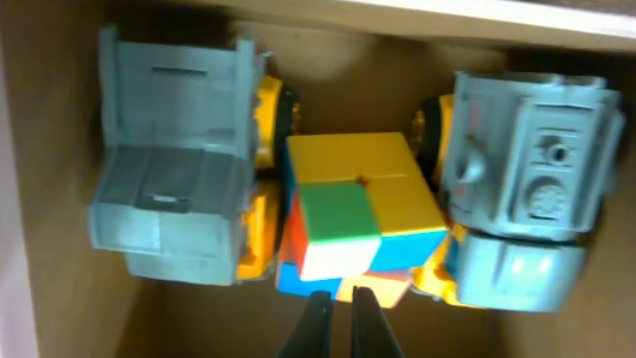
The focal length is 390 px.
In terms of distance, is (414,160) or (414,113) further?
(414,113)

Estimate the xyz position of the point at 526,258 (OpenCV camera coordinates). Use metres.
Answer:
(0.069, 0.026, 0.126)

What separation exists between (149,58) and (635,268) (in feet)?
0.539

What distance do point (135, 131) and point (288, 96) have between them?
0.060 meters

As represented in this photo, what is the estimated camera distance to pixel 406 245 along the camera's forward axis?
0.451ft

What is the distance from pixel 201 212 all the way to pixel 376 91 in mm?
100

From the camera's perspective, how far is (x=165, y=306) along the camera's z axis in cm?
21.8

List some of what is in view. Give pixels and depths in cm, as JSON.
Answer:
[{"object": "puzzle cube", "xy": [352, 213], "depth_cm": 13.4}, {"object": "container", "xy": [22, 252], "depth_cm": 10.9}]

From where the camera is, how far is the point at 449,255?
14.7cm

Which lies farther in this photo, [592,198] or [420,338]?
[420,338]

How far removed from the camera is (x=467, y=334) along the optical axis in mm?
214

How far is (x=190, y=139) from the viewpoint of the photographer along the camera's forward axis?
12.7cm

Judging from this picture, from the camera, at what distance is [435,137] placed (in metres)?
0.152

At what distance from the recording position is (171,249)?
123mm

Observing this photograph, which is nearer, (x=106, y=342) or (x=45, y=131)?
(x=45, y=131)

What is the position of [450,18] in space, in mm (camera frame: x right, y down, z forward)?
(31, -38, 89)

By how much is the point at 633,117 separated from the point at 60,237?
185 millimetres

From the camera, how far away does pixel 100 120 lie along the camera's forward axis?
0.139m
